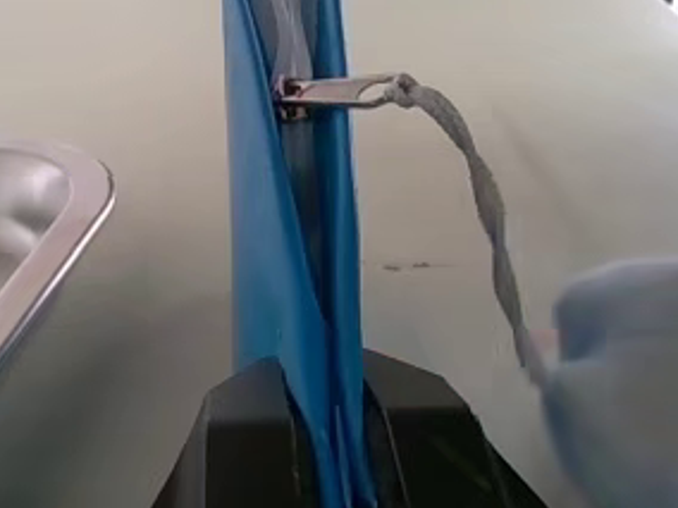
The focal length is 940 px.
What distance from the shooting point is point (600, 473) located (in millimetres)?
160

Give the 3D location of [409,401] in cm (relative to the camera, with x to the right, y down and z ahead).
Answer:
(0.6, 1.2, 7.8)

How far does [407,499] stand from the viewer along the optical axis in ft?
0.223

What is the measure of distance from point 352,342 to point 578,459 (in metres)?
0.097

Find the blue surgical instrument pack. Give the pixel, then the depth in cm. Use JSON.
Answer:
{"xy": [285, 230], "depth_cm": 9.2}

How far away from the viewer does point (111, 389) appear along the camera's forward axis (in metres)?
0.210

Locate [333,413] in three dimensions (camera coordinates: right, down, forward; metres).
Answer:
(-0.001, 0.013, 0.078)

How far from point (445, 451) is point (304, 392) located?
13mm

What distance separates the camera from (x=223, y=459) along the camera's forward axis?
0.071 meters

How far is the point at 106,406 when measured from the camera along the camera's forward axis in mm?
204

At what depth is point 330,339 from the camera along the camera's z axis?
0.083 metres

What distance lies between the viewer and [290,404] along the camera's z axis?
79mm

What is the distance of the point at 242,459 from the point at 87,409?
0.466ft

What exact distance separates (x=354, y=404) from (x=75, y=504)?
4.63 inches

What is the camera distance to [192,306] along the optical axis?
0.791ft
